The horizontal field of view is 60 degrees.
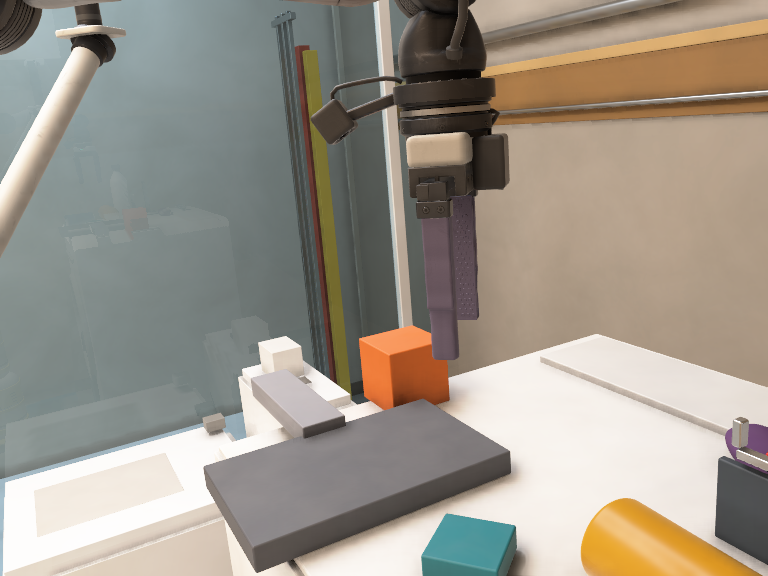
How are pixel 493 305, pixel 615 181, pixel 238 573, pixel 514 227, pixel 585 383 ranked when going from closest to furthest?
pixel 238 573 < pixel 585 383 < pixel 615 181 < pixel 514 227 < pixel 493 305

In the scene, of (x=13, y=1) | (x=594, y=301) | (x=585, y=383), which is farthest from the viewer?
(x=594, y=301)

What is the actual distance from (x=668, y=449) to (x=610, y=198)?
1.323m

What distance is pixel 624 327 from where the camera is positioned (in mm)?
1925

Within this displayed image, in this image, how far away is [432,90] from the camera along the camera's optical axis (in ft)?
1.401

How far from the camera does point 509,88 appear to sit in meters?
2.156

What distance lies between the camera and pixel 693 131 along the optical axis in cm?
161.4

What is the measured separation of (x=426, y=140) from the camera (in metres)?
0.431

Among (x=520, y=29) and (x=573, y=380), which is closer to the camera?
(x=573, y=380)

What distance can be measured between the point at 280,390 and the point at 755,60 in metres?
1.281

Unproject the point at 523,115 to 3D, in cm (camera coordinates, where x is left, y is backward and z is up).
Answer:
(-44.2, -212.2, 54.7)

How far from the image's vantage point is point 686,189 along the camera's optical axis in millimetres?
1661

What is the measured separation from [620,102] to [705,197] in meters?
0.340

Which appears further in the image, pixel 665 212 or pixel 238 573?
pixel 665 212

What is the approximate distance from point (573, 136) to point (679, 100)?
0.388 metres

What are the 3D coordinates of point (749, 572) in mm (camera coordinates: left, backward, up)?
(-219, -402, -171)

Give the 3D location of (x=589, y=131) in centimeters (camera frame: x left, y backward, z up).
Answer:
(-58.4, -190.2, 44.5)

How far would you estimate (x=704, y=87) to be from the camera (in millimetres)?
1561

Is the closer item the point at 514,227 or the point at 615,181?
the point at 615,181

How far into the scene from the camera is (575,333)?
83.02 inches

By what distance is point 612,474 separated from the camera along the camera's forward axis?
637 millimetres

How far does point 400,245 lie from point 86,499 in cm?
107.0

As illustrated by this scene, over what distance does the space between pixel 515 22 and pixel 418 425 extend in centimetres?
173.8
